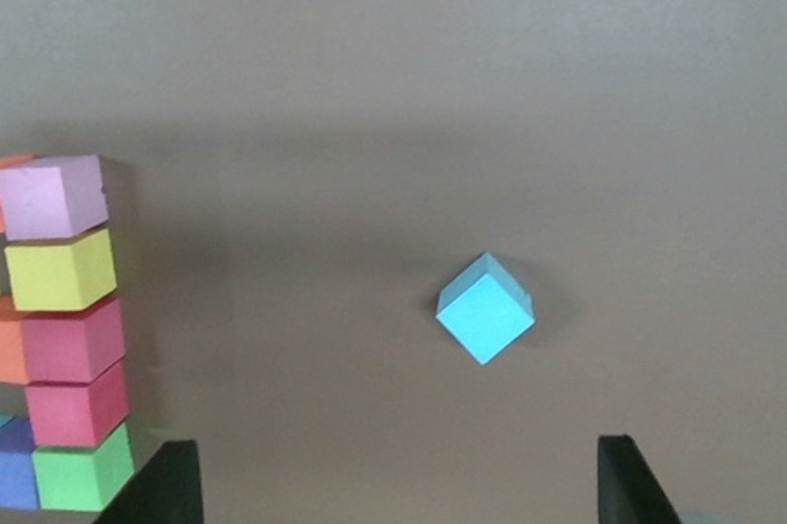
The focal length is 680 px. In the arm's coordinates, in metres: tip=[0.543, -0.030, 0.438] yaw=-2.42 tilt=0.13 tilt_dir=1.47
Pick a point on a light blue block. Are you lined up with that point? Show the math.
Light blue block: at (485, 310)
Where the gripper would land: (475, 165)
Gap right in the image ≈ 0.011 m
Gap up in the image ≈ -0.110 m
Image right, in the arm's axes = (cos(yaw), sin(yaw)) = (cos(-2.42), sin(-2.42)) = (-0.751, -0.661)
Image up, in the arm's axes = (-sin(yaw), cos(yaw)) = (0.661, -0.751)
Move = gap right × image right + gap up × image up = 0.011 × (-0.751, -0.661) + (-0.110) × (0.661, -0.751) = (-0.081, 0.075) m
Goal = tip + move = (0.543, -0.030) + (-0.081, 0.075) = (0.462, 0.045) m
Distance to move = √((-0.081)² + 0.075²) = 0.110 m
Lined up (within 0.02 m)? 0.110 ≥ 0.02, so no
